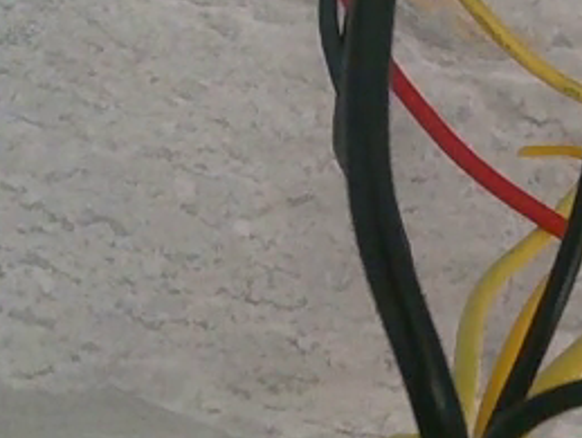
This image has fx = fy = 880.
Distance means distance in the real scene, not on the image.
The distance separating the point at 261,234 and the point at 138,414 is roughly four centimetres.
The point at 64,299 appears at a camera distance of eighteen centimetres.
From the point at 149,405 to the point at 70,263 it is three centimetres.
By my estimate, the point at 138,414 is eighteen centimetres from the camera.
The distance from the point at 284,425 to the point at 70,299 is five centimetres.
